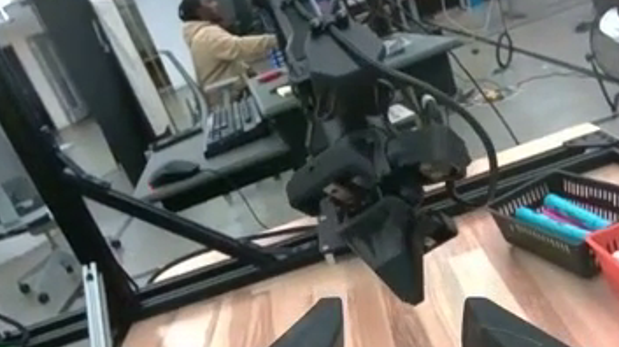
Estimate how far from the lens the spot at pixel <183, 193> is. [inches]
Roughly 47.3 in from the viewpoint.
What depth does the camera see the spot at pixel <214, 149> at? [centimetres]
It's 132.0 cm away.
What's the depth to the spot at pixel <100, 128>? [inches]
145.2 in, roughly.
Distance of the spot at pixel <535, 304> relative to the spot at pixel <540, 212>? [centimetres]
Approximately 15.3 cm.
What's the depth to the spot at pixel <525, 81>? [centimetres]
Somewhere near 409.2 cm.
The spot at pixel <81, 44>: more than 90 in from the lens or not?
Yep.
